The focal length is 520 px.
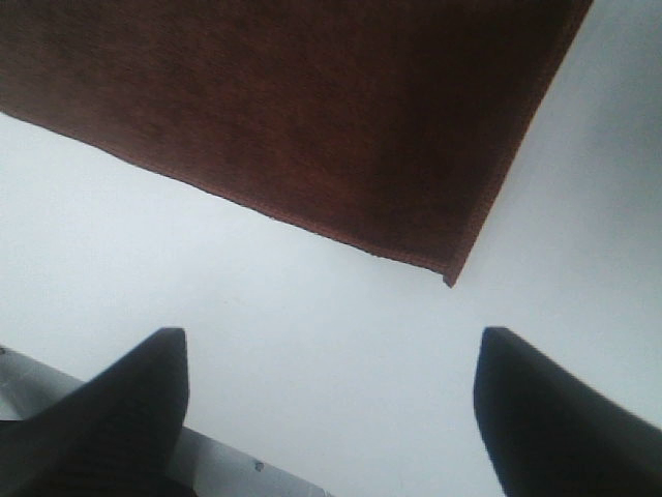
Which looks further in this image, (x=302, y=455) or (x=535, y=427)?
(x=302, y=455)

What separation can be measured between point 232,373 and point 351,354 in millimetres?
62

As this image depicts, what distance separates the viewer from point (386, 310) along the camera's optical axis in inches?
9.27

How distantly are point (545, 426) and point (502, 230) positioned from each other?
0.438ft

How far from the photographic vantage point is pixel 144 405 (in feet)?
0.310

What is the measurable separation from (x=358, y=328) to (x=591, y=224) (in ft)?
0.354

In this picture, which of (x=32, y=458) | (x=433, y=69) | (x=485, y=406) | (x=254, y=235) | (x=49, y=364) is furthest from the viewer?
(x=49, y=364)

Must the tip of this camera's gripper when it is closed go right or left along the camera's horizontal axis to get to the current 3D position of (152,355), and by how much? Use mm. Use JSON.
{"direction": "left", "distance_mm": 34}

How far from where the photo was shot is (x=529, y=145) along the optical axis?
19.7 cm

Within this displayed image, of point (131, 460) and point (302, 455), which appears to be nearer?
point (131, 460)

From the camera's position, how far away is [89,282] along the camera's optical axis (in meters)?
0.250

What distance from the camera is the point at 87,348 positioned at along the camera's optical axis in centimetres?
26.6

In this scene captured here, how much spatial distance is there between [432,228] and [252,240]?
0.079 m

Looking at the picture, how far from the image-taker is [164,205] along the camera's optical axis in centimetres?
22.8

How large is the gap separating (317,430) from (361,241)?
0.363ft

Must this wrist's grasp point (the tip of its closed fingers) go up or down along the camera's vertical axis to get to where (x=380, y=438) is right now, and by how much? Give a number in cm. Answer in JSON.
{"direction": "down", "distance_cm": 7.5}

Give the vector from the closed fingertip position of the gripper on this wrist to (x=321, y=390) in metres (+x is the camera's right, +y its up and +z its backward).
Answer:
(-0.005, -0.048, -0.138)

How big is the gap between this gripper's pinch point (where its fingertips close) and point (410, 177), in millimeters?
107

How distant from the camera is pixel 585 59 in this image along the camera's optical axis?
7.15 inches

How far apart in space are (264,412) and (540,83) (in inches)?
7.89

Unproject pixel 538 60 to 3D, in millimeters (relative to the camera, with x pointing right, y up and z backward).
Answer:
(74, 60, -186)

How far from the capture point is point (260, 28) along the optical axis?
191mm

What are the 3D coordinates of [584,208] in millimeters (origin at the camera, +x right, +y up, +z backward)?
(99, 9, -205)

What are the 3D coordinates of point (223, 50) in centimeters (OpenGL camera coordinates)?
(-4.0, 6.8, -19.6)

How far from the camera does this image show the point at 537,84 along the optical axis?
189 mm

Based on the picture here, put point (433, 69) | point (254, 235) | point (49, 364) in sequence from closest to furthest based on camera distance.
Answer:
point (433, 69) → point (254, 235) → point (49, 364)
